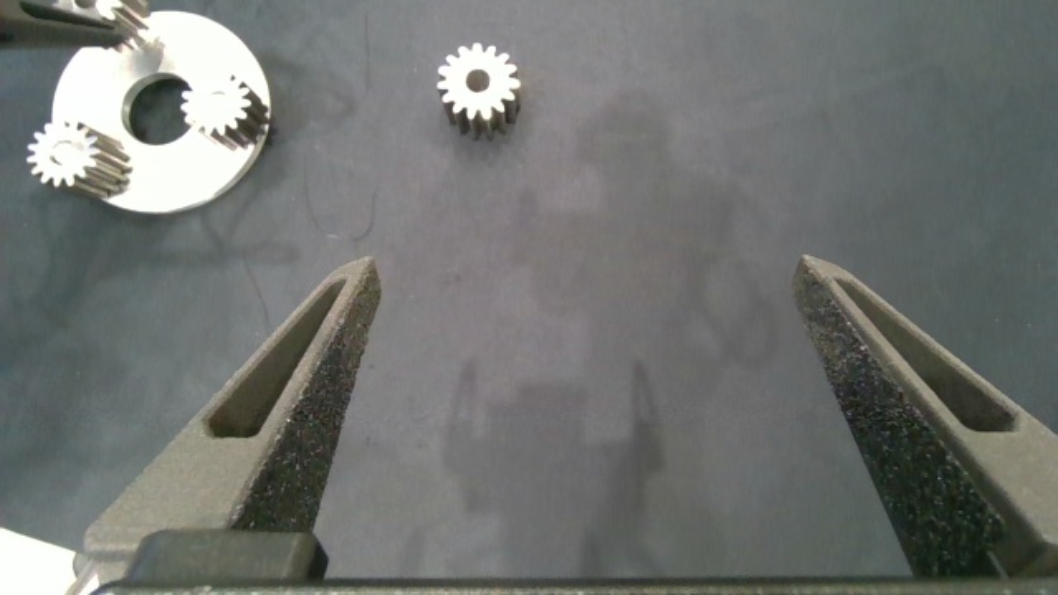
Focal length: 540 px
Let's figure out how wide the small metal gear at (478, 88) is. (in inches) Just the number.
2.0

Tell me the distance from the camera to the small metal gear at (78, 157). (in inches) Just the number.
12.4

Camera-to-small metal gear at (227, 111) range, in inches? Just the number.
12.5

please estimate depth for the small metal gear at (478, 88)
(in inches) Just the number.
13.4

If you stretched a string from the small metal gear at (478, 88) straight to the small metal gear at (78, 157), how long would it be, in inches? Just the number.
9.5

